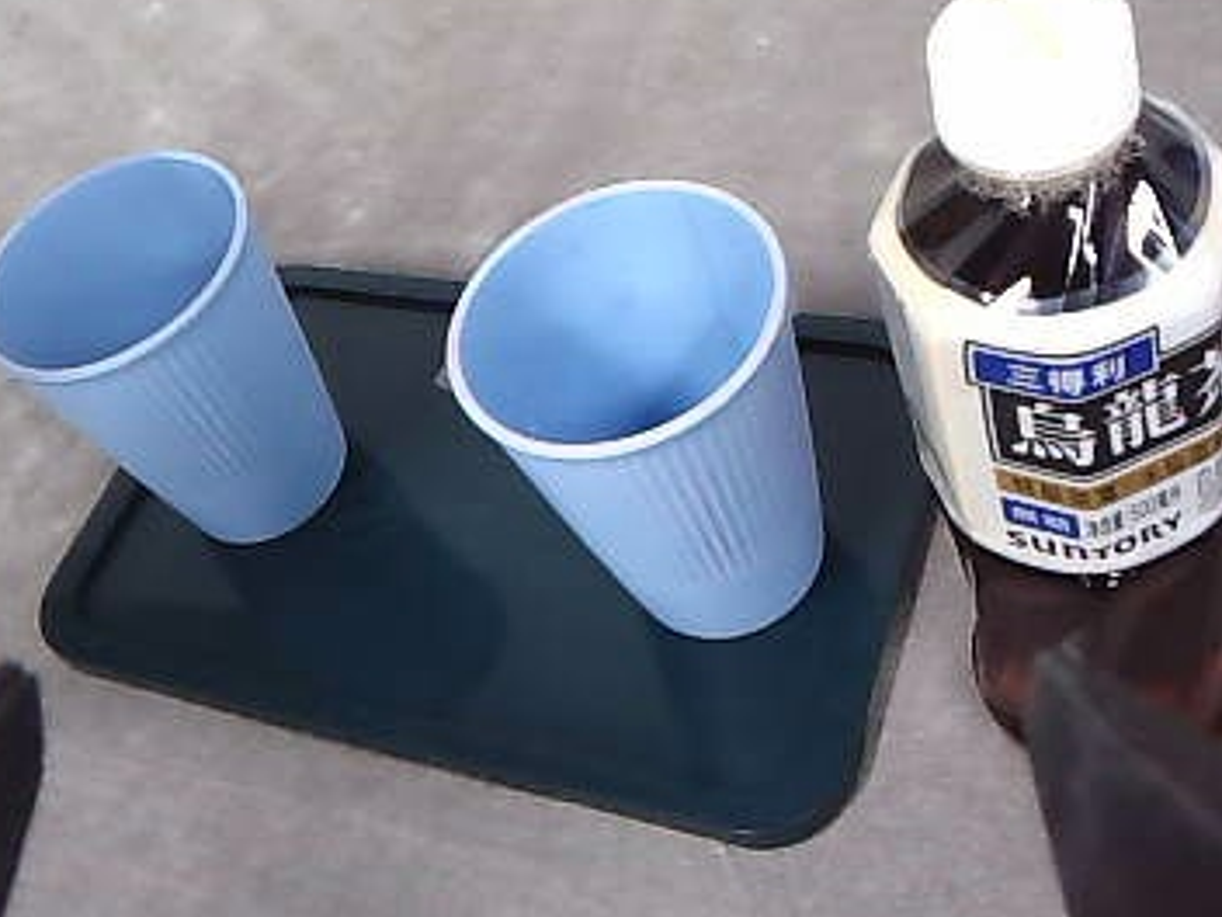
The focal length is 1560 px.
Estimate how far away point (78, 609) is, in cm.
49.3
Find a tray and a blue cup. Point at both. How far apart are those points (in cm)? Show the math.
Tray: at (432, 623), depth ≈ 45.0 cm
Blue cup: at (133, 300), depth ≈ 47.4 cm
Offset in the image plane ≈ 13.1 cm
Depth offset = 47.4 − 45.0 = 2.4 cm
Distance = √(offset in the image plane² + depth offset²) = √(13.1² + 2.4²) = 13.3 cm
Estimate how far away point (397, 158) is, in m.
0.59
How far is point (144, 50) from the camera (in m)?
0.69
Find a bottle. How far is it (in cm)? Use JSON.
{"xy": [1067, 241], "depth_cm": 24.7}
